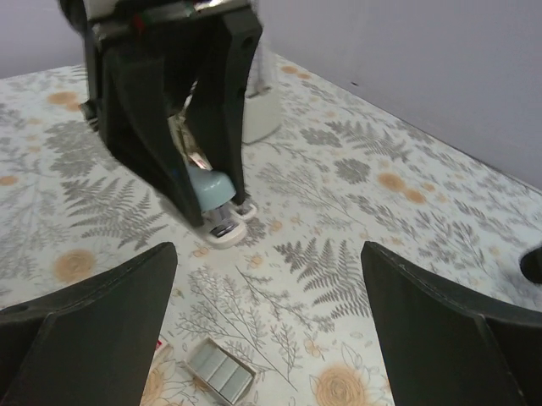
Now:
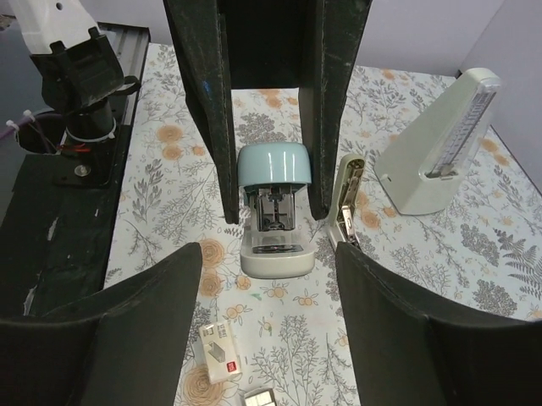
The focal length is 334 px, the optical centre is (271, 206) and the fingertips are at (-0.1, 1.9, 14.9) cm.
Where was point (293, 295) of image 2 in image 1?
[186, 253]
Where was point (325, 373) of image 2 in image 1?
[253, 297]
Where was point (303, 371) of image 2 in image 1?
[232, 308]
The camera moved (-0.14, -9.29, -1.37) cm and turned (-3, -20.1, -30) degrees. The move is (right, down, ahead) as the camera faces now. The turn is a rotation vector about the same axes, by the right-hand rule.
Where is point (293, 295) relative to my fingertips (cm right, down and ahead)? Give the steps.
Match in image 1: (186, 253)
Lens distortion: small
With the camera's turn undone = (186, 253) rotated by (3, 20.1, 30) degrees = (293, 217)
Parallax in y = 217 - 295 = -78 px
Pixels from centre = 217 - 206 = 11 px
Depth = (focal length * move down - pixels from centre * move ahead) / parallax = (334 * (-9.29) - 11 * (-1.37)) / (-78) = (-3102.86 - (-15.07)) / (-78) = -3087.79 / (-78) = 39.6 cm
Right of the camera = (x - centre x) * depth / focal length = (293 - 271) * 39.6 / 334 = 2.6 cm
Down from the camera = (y - centre y) * depth / focal length = (295 - 206) * 39.6 / 334 = 10.6 cm
From the fingertips = (right, down, depth) - fingertips = (2.6, 10.6, 39.6) - (-0.1, 1.9, 14.9) = (2.7, 8.7, 24.7) cm
Would closing now pinch that exact spot? no
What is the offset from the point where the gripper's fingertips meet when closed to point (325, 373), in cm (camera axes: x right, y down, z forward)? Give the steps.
Match in image 1: (253, 297)
Lens distortion: small
With the camera's turn undone = (253, 297) rotated by (3, 20.1, 30) degrees = (327, 290)
Parallax in y = 290 - 373 = -83 px
Pixels from centre = 290 - 206 = 84 px
Depth = (focal length * move down - pixels from centre * move ahead) / parallax = (334 * (-9.29) - 84 * (-1.37)) / (-83) = (-3102.86 - (-115.08)) / (-83) = -2987.78 / (-83) = 36.0 cm
Right of the camera ≈ 5.9 cm
Down from the camera ≈ 18.2 cm
From the fingertips = (right, down, depth) - fingertips = (5.9, 18.2, 36.0) - (-0.1, 1.9, 14.9) = (6.0, 16.3, 21.1) cm
Would closing now pinch that exact spot? no
